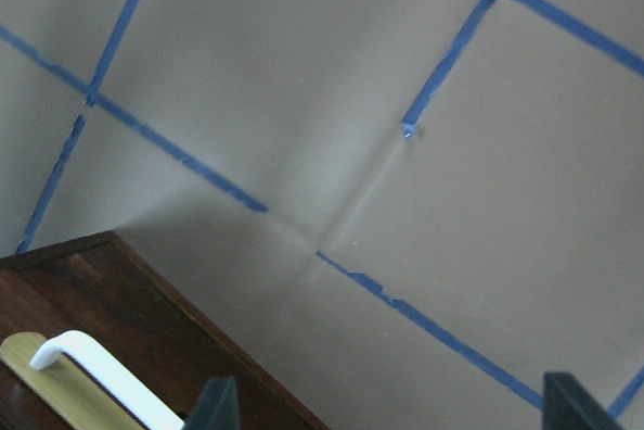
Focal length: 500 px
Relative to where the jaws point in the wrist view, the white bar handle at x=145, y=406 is 0.057 meters down.
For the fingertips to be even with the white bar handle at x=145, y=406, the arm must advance 0.101 meters.
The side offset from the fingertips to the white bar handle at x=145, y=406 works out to 0.120 meters to the left.
